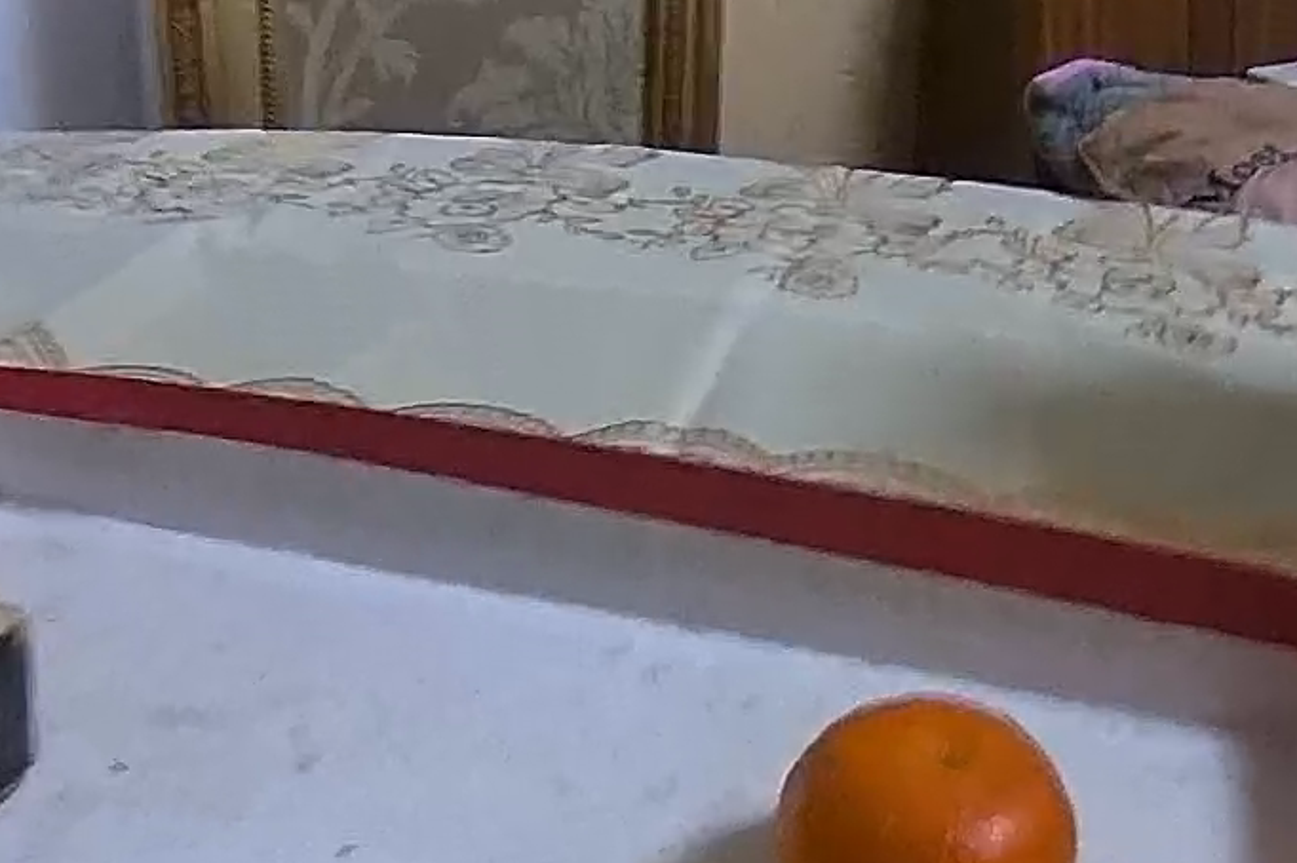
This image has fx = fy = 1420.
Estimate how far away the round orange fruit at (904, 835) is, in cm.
19.9
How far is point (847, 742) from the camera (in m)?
0.20
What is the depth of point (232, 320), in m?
0.40
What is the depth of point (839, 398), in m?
0.37
